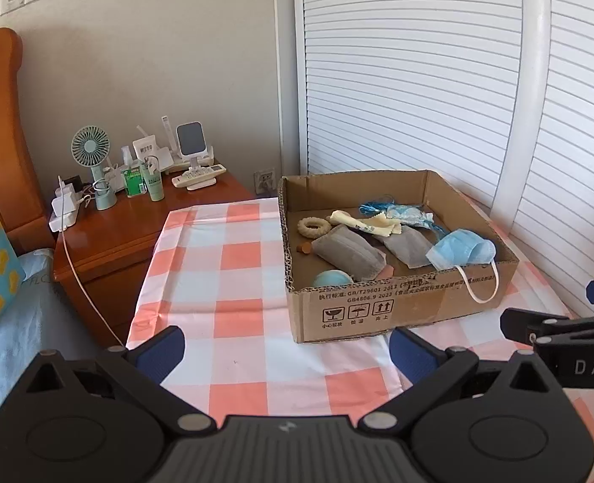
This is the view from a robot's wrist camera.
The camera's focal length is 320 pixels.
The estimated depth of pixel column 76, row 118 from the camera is 0.704 meters.
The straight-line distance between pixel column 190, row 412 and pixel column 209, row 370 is 0.255 meters.
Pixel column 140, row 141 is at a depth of 0.617 meters.
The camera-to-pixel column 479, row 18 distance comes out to 0.394 meters.
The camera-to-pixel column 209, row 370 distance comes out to 0.290 meters.
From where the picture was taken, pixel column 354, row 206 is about 0.510 meters away.
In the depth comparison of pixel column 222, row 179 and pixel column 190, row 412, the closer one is pixel column 190, row 412.
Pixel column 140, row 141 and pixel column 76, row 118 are 0.332 meters apart.
